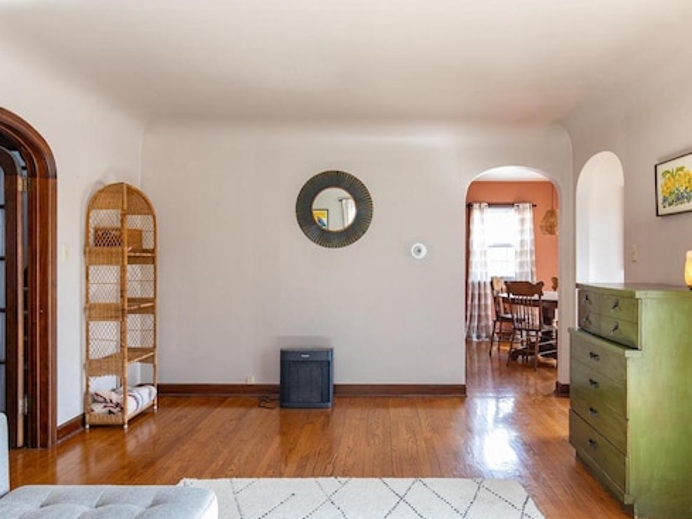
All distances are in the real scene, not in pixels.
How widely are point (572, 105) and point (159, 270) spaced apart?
12.6ft

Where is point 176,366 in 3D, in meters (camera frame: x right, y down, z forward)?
(-1.56, 0.99, 4.73)

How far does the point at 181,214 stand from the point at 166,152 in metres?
0.59

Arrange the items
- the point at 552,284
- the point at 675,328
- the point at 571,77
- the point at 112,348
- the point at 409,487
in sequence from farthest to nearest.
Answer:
the point at 552,284
the point at 112,348
the point at 571,77
the point at 409,487
the point at 675,328

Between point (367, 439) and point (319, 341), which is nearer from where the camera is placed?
point (367, 439)

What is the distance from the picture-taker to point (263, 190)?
4700mm

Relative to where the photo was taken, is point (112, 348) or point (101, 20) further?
point (112, 348)

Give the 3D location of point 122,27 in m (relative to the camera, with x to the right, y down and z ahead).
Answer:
(-1.17, -1.22, 2.72)

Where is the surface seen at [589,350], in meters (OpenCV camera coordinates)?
(1.37, 0.51, 2.72)

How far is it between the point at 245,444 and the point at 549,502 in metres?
1.95

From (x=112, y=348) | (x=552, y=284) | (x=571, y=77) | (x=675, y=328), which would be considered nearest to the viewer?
(x=675, y=328)

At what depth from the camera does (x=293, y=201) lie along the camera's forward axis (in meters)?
4.68

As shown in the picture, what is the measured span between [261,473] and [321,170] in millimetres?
2708

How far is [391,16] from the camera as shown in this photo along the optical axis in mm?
2477

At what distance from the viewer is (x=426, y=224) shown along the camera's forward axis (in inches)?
182

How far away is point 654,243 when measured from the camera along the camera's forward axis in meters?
3.08

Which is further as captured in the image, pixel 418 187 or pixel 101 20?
pixel 418 187

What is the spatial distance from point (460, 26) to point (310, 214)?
2.42 m

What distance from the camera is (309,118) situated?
4.28 metres

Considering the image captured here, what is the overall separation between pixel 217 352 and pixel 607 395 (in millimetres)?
3371

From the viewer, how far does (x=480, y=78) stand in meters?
3.26

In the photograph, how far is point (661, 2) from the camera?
2.21m

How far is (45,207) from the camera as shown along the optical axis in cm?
347
